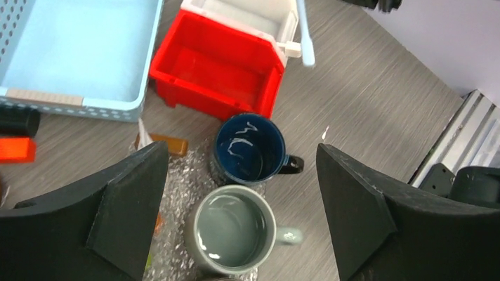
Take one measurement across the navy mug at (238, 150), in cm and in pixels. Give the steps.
Actual span ≈ 9.5 cm
Edges: (210, 158), (284, 139)
Span in pixels = √((284 − 210)² + (158 − 139)²) = 76 px
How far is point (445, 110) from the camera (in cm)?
57.6
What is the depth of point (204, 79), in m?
0.49
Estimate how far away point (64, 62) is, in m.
0.44
